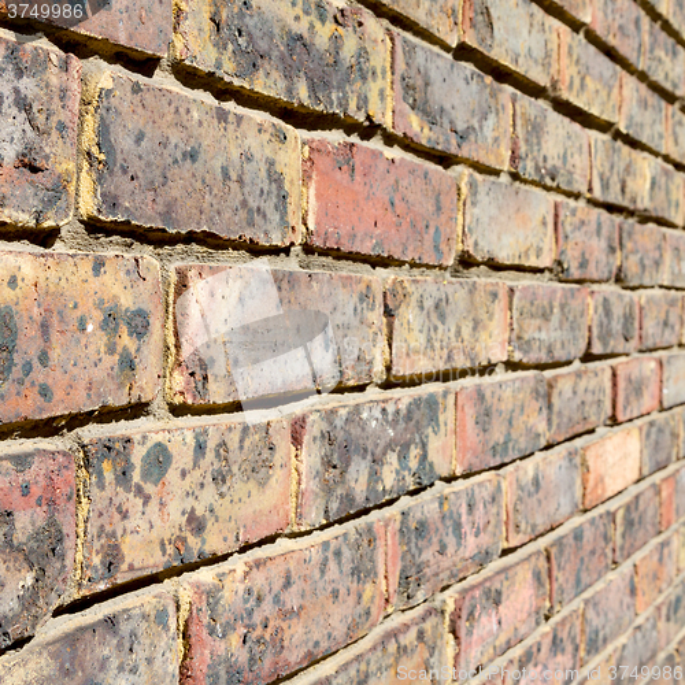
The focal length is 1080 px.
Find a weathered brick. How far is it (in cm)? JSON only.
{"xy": [188, 165], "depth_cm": 61.0}
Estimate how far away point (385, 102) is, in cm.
74.6
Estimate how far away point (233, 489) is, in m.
0.642
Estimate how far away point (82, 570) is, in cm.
56.3
